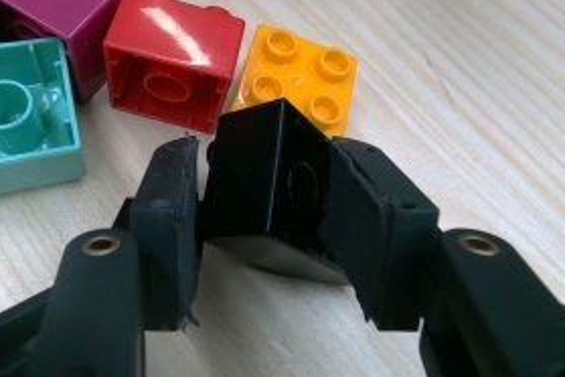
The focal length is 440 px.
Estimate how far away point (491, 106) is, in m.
0.159
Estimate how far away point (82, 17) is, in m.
0.106
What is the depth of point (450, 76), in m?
0.161
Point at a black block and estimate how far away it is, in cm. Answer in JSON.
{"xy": [274, 179], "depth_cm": 7.8}
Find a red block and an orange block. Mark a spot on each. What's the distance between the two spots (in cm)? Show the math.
Red block: pixel (175, 55), depth ≈ 10.5 cm
Orange block: pixel (300, 88), depth ≈ 12.3 cm
Offset across the image ≈ 3.3 cm
Depth offset = 12.3 - 10.5 = 1.8 cm
Distance = sqrt(offset across the image^2 + depth offset^2) = sqrt(3.3^2 + 1.8^2) = 3.8 cm
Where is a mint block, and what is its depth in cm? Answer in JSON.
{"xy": [3, 116], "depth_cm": 11.0}
